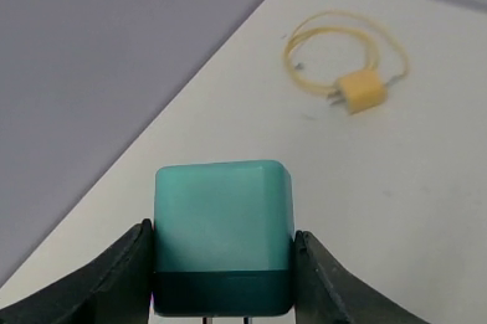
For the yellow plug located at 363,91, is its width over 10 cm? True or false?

False

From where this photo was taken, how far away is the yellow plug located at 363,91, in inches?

About 21.2 in.

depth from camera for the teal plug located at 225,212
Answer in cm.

Looks like 14.0 cm.

